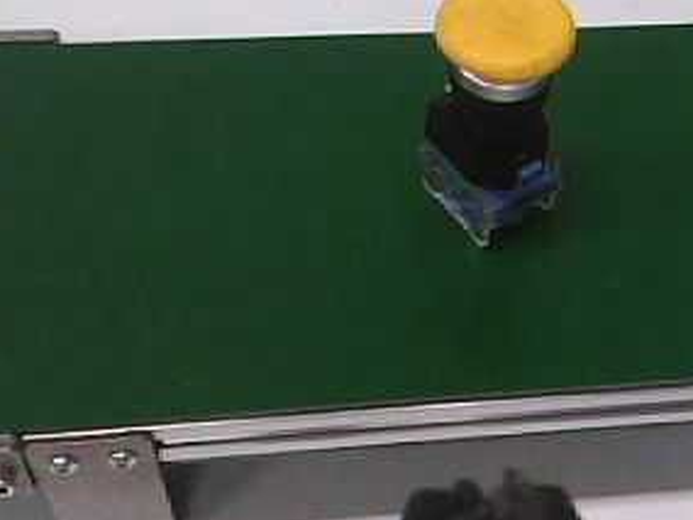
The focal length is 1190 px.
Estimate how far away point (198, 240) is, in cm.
36.0
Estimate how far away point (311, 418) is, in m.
0.33
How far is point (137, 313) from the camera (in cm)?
34.3
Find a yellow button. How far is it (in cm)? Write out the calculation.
Location: (501, 28)
Edge pixels: (438, 30), (574, 30)
Size in the image = 574 - 438 = 136 px
Real size ~ 3.5 cm
Depth = focal length * real size / size in the image = 1190 * 3.5 / 136 = 30.6 cm
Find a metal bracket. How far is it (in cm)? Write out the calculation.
Location: (101, 482)
Edge pixels: (46, 495), (162, 484)
Size in the image = sqrt((162 - 46)**2 + (495 - 484)**2) = 117 px
Real size ~ 3.2 cm
Depth = focal length * real size / size in the image = 1190 * 3.2 / 117 = 32.5 cm
